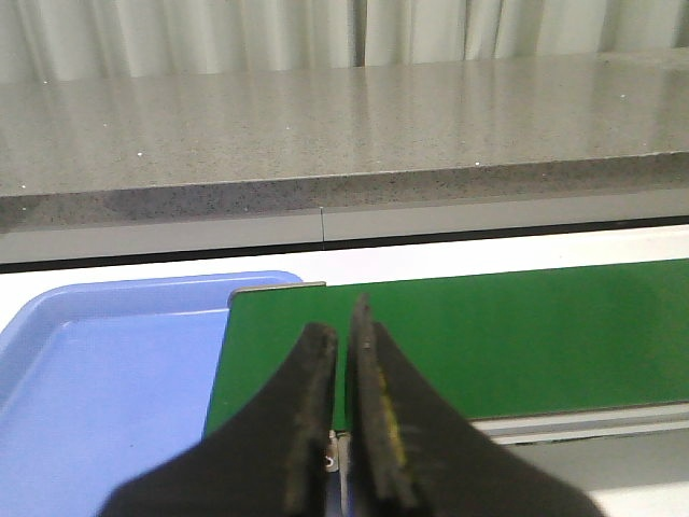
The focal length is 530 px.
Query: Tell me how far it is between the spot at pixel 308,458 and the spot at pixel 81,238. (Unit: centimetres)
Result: 61.4 centimetres
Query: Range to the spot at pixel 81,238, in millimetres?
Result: 604 millimetres
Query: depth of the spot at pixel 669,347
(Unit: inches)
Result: 13.8 inches
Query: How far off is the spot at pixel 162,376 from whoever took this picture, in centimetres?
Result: 44.4 centimetres
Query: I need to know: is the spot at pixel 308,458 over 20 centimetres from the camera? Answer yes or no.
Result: no
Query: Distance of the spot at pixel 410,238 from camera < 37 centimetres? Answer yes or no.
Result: no
